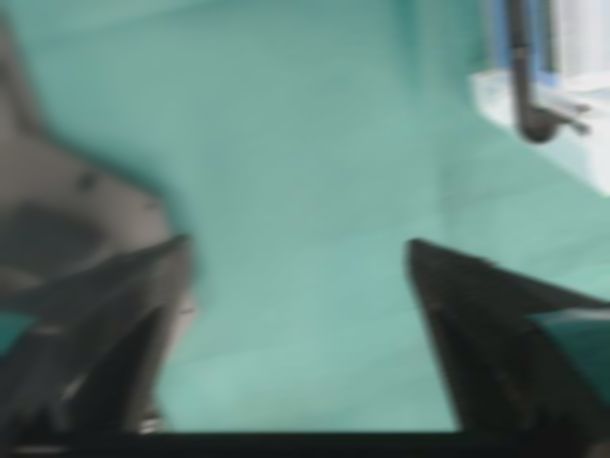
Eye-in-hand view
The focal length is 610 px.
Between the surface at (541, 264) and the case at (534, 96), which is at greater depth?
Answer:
the surface at (541, 264)
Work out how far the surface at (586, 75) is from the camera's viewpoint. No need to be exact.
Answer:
9 inches
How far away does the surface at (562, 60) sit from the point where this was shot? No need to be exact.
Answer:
10 inches
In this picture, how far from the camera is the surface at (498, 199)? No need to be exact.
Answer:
17 inches
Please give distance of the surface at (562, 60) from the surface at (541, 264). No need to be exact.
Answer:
10 inches
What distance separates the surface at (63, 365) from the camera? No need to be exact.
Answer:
4 inches
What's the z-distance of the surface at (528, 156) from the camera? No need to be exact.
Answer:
17 inches
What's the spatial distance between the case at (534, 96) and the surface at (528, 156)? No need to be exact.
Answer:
5 inches
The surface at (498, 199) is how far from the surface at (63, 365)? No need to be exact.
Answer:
15 inches
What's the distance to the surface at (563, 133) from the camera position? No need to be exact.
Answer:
12 inches
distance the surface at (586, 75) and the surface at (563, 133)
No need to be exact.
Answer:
3 inches
